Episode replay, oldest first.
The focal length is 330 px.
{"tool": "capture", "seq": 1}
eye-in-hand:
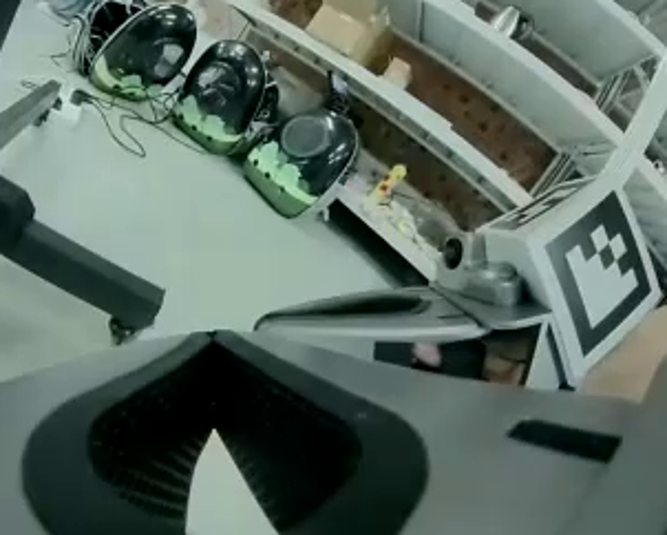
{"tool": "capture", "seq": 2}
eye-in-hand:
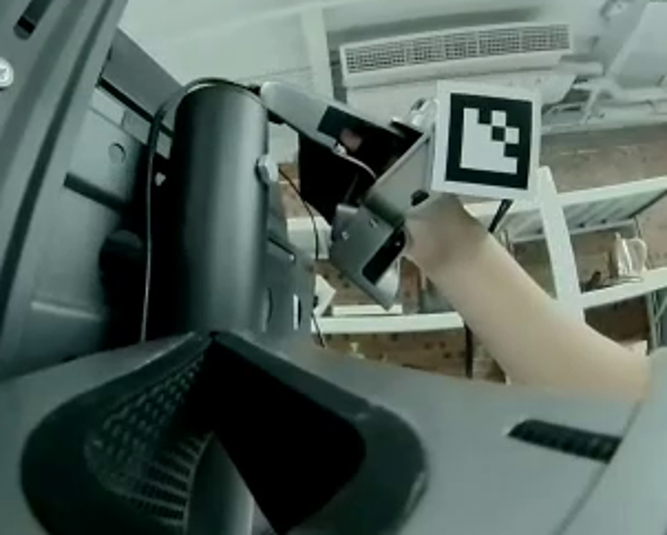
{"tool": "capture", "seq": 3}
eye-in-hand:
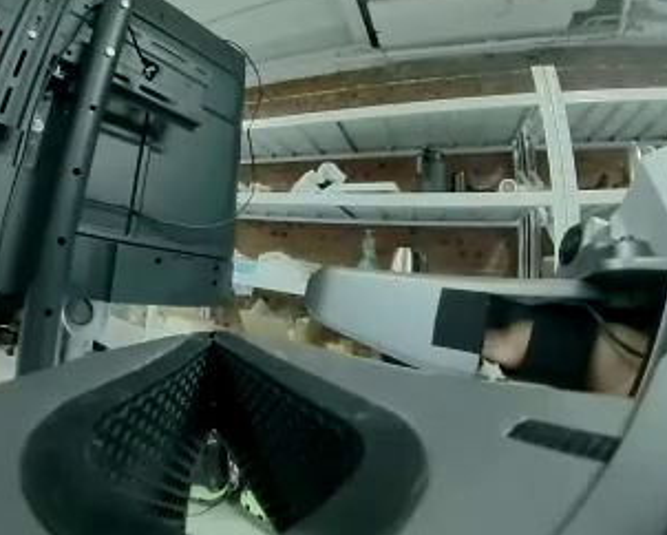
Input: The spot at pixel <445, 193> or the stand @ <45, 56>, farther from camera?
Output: The farther one is the spot at pixel <445, 193>.
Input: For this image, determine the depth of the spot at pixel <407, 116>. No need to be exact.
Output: Roughly 1563 mm.
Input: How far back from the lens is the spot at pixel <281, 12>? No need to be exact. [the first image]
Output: It's roughly 1769 mm from the lens.
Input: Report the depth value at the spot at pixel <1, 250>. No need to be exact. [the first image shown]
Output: 228 mm or so.
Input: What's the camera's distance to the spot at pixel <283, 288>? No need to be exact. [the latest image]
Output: The spot at pixel <283, 288> sits about 1611 mm away.
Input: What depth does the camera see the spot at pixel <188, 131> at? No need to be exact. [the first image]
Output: Approximately 1083 mm.
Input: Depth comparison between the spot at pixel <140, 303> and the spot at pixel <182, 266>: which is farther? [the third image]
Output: The spot at pixel <182, 266> is further away.
